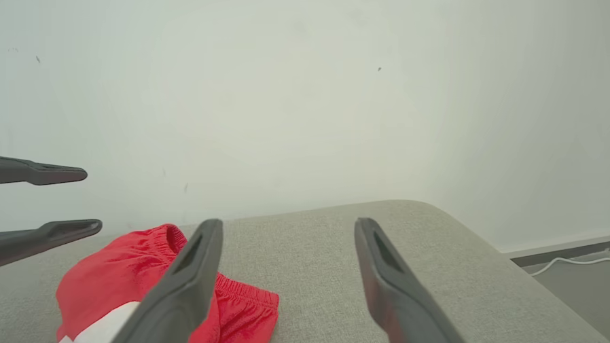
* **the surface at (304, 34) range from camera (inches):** 22.5
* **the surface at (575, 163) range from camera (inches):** 31.9
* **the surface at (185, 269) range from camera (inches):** 3.4
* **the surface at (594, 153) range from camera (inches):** 32.1
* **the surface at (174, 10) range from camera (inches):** 20.4
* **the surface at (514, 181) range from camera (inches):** 31.0
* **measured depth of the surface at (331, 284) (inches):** 14.0
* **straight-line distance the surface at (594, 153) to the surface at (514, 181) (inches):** 9.0
